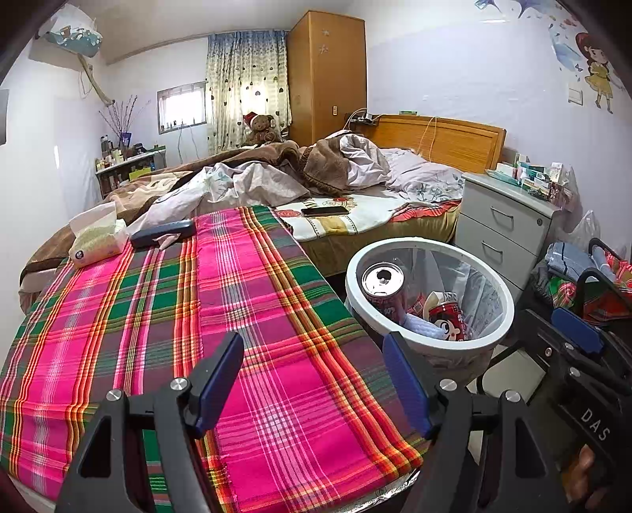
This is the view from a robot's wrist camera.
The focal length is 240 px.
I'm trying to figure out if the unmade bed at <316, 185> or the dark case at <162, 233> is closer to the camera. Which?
the dark case
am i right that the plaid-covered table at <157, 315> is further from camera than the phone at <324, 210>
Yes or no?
no
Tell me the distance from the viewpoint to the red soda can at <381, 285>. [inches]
10.1 in
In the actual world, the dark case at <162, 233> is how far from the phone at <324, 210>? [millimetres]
556 mm
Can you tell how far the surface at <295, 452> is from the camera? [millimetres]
134 mm
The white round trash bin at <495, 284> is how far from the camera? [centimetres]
28.4 cm
